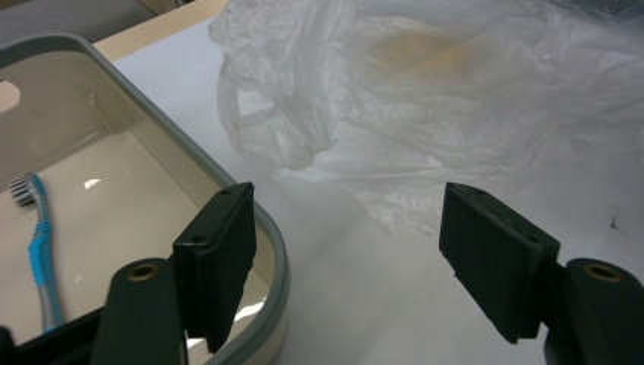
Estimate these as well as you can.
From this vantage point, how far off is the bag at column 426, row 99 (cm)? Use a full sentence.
The range from the camera to the bag at column 426, row 99 is 31.0 cm.
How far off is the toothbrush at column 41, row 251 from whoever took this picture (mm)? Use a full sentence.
Relative to the camera, the toothbrush at column 41, row 251 sits at a depth of 217 mm.
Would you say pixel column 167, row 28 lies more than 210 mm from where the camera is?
yes
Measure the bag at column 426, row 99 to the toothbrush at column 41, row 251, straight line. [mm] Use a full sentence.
The estimated distance from the toothbrush at column 41, row 251 to the bag at column 426, row 99 is 323 mm.
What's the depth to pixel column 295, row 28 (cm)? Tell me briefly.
Pixel column 295, row 28 is at a depth of 16.8 cm.
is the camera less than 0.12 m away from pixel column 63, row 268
no
